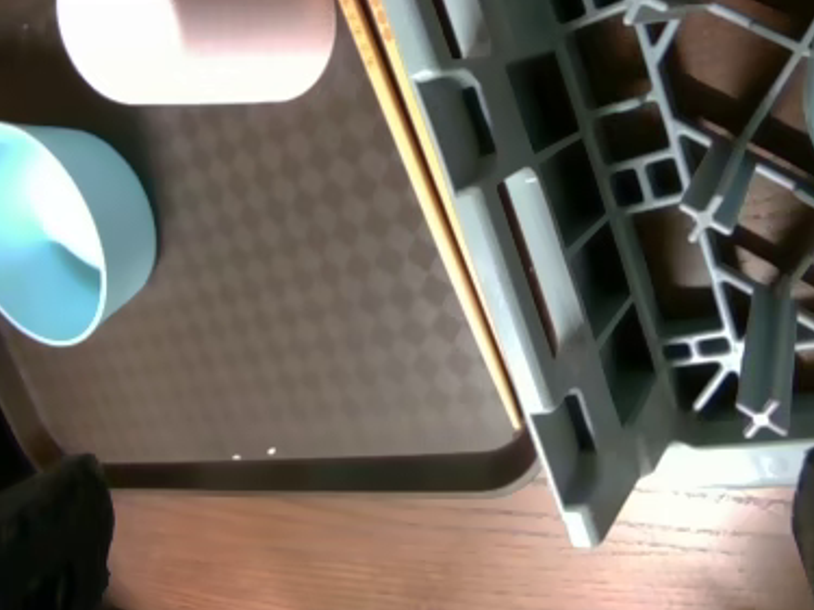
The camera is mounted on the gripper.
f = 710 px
Along the gripper's axis, how far is the white cup seen at (194,3) ahead of the jaws? It's 17.6 centimeters.
Operator question: is the white cup seen at (194,3) to the gripper's left in this view? Reply YES or NO. YES.
in my own camera frame should I move up or down so I'm pointing straight at the white cup seen at (194,3) It's up.
Left or right of the claw is the small light-blue bowl seen at (48,200)? left
